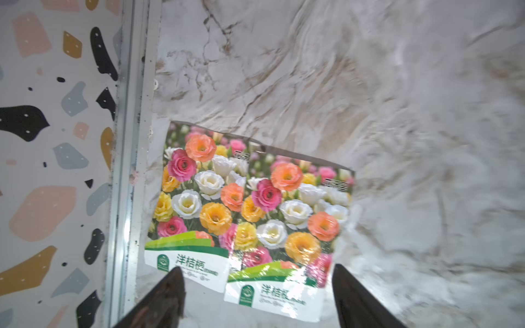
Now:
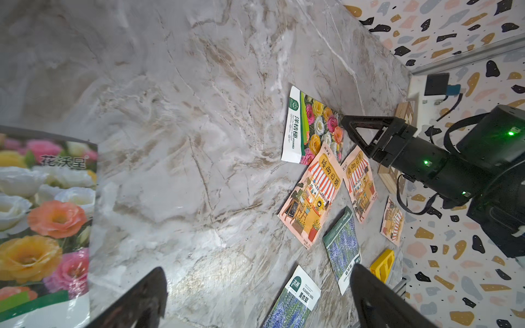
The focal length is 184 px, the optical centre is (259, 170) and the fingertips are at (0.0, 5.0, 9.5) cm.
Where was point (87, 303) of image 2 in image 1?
[322, 296]
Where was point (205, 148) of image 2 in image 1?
[455, 184]
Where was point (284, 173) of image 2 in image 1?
out of view
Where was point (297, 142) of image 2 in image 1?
out of view
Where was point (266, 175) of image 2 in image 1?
out of view
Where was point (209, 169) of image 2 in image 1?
[454, 209]
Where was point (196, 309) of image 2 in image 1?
out of view
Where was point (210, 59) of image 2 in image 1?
[486, 77]
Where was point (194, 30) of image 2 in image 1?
[473, 46]
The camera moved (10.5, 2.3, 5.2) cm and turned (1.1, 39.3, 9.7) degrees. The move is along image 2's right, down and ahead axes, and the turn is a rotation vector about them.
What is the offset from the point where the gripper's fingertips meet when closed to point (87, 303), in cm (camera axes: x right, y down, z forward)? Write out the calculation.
In image 1: (322, 296)
Lens distortion: small
With the camera's turn undone = (322, 296) rotated by (-1.1, -39.3, -9.7) degrees = (212, 296)
Shift in x = 212 - 87 = 125 px
Pixels from centre = 212 - 259 = -47 px
Depth = (focal length × move right - pixels from centre × move ahead) / shift = (184 × 10.5 - (-47) × 5.2) / 125 = (1932 - (-244.4)) / 125 = 2176.4 / 125 = 17.4 cm
Right of the camera ≈ -16.3 cm
Down from the camera ≈ 11.7 cm
Offset = (right, down, depth) - fingertips = (-16.3, 11.7, 17.4) - (0.0, 5.0, 9.5) = (-16.3, 6.7, 7.9) cm
Between the fingers? no
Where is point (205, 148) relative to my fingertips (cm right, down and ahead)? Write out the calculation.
In image 1: (455, 184)
Lens distortion: small
With the camera's turn undone = (455, 184) rotated by (-1.1, -39.3, -9.7) degrees = (284, 169)
Shift in x = 284 - 205 = 79 px
Pixels from centre = 284 - 259 = 25 px
Depth = (focal length × move right - pixels from centre × move ahead) / shift = (184 × 10.5 - 25 × 5.2) / 79 = (1932 - 130) / 79 = 1802 / 79 = 22.8 cm
Right of the camera = (x - centre x) × depth / focal length = (205 - 259) × 22.8 / 184 = -6.7 cm
Down from the camera = (y - centre y) × depth / focal length = (148 - 170) × 22.8 / 184 = -2.7 cm
Offset = (right, down, depth) - fingertips = (-6.7, -2.7, 22.8) - (0.0, 5.0, 9.5) = (-6.7, -7.7, 13.3) cm
Between the fingers? no
